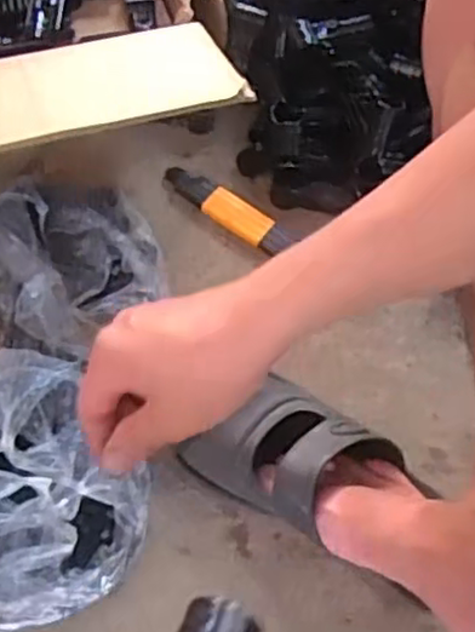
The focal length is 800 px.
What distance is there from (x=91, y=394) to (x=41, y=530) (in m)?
0.19

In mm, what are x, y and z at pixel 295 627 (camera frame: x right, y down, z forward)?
(42, 227, 624)

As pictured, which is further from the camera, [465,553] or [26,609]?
[26,609]

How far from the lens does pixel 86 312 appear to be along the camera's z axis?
2.255 ft

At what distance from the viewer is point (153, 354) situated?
42.4 cm

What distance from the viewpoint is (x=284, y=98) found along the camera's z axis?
29.92 inches

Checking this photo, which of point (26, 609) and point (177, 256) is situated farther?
point (177, 256)

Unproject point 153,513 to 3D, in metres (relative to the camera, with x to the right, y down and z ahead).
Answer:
(-0.065, 0.150, 0.637)

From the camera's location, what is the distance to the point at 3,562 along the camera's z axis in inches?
23.05

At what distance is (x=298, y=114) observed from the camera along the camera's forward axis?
29.73 inches

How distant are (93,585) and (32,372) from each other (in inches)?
6.35

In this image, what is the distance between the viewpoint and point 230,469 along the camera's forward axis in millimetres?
620

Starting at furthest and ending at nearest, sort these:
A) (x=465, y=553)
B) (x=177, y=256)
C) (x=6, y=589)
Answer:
1. (x=177, y=256)
2. (x=6, y=589)
3. (x=465, y=553)

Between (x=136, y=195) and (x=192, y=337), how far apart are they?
41.3 cm

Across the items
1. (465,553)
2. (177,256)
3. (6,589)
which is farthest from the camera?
(177,256)

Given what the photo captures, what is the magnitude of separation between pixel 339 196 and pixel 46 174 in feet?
0.95

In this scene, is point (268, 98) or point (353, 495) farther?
point (268, 98)

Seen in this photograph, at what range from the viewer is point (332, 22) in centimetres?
74.3

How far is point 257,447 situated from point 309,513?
67 millimetres

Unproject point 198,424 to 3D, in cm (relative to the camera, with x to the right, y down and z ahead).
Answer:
(-2.1, 5.6, 43.2)

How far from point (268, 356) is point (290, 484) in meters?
0.21

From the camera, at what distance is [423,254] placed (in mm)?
391

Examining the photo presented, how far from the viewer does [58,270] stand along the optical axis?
69.5cm
